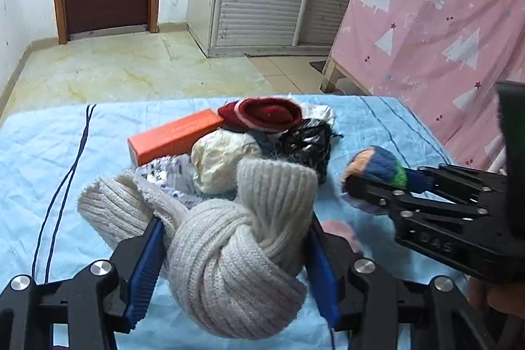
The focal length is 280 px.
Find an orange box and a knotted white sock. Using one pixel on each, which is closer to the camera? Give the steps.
Orange box: pixel (177, 137), depth ≈ 24.7 cm
Knotted white sock: pixel (234, 260), depth ≈ 9.2 cm
Comparison: 9.2 < 24.7
Closer to the camera: knotted white sock
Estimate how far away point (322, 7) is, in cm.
213.2
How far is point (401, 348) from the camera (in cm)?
14.0
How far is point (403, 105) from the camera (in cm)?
41.0
